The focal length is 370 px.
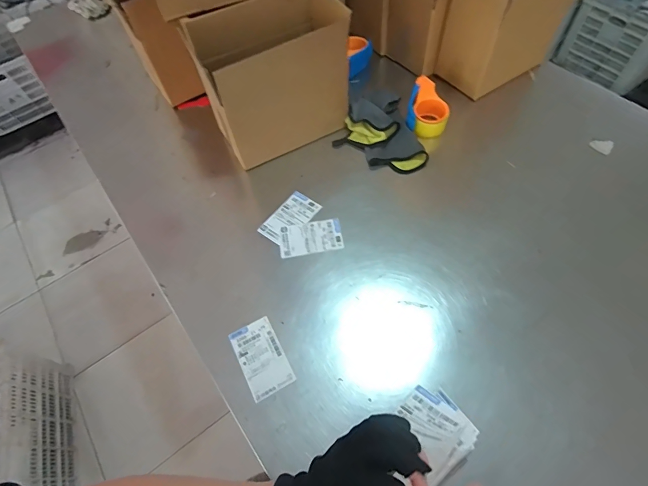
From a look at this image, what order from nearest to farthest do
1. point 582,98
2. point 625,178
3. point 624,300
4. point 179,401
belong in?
point 624,300 → point 625,178 → point 582,98 → point 179,401

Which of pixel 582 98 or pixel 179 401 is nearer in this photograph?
pixel 582 98

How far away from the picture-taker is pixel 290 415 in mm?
610

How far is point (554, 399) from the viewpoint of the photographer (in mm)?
585

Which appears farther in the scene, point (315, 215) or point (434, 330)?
point (315, 215)

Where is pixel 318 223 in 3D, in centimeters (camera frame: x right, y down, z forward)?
(-1.2, -4.2, 79.4)

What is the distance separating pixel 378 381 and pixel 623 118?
837 millimetres

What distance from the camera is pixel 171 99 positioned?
100.1cm

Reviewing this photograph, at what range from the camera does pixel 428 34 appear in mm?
882

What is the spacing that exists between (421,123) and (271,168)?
370 mm

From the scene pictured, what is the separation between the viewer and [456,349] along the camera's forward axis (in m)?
0.64

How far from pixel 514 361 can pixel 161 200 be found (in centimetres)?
80.1

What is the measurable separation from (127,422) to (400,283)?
1.17 m

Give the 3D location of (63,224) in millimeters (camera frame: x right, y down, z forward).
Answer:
(-1248, -89, 1778)

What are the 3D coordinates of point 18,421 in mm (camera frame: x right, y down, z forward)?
(-896, 523, 1089)

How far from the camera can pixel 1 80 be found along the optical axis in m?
1.74

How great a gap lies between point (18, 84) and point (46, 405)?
150.8 cm

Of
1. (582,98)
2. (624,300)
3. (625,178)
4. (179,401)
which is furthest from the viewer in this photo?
(179,401)

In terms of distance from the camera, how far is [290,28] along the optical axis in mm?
852

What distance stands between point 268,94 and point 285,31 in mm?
207

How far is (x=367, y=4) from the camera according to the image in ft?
3.22

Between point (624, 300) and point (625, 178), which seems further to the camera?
point (625, 178)

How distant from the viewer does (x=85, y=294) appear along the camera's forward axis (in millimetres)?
1585
